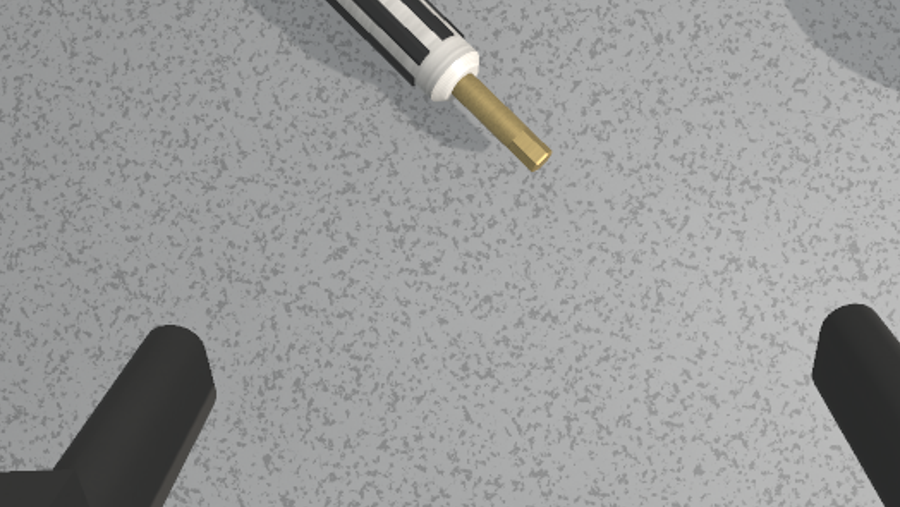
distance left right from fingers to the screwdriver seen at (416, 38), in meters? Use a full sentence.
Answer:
I need to move sideways to line up with the screwdriver seen at (416, 38), and the move is 0.026 m to the left.
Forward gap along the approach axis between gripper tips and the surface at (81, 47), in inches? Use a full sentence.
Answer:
The remaining forward travel before the fingers are even with the surface at (81, 47) is 5.7 in.
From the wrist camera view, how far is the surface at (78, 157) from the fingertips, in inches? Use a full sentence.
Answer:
The straight-line distance between the gripper tips and the surface at (78, 157) is 7.2 in.
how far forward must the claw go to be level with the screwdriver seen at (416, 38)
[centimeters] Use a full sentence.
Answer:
The forward distance from the fingertips along the gripper's pointing direction to the screwdriver seen at (416, 38) is 11.8 cm.
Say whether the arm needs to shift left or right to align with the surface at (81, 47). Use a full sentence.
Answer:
The lateral correction needed for the surface at (81, 47) is to the left.
